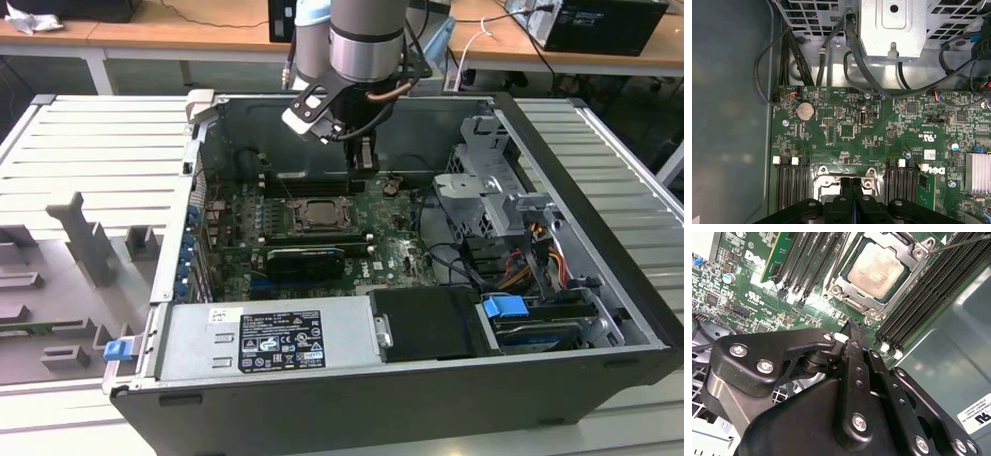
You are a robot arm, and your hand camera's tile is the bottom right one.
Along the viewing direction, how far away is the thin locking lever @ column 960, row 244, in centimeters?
16.1 centimeters
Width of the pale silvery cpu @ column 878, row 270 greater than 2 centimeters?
yes
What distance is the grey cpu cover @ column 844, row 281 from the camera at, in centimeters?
17.9 centimeters
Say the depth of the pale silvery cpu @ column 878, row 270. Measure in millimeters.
173 millimeters
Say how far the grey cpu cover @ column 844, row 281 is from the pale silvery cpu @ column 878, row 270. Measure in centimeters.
3.3 centimeters
